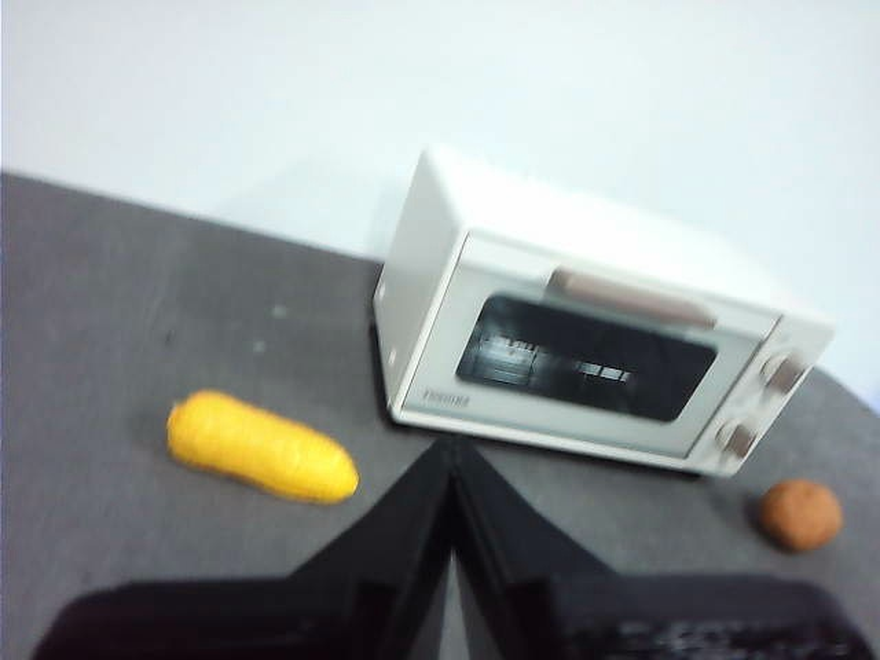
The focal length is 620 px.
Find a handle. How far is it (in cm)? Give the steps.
Pixel: (591, 289)
Opposite edges: (550, 278), (715, 321)
Size in pixels = sqrt((715 - 550)**2 + (321 - 278)**2) = 171 px
Physical size ~ 13.6 cm
Depth = focal length * physical size / size in pixels = 620 * 13.6 / 171 = 49.3 cm
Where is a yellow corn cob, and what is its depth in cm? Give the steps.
Pixel: (222, 433)
Opposite edges: (169, 416), (357, 481)
Size in pixels = sqrt((357 - 169)**2 + (481 - 416)**2) = 199 px
Physical size ~ 13.6 cm
Depth = focal length * physical size / size in pixels = 620 * 13.6 / 199 = 42.4 cm
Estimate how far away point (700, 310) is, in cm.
49.2
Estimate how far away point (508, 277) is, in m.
0.465
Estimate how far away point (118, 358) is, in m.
0.508
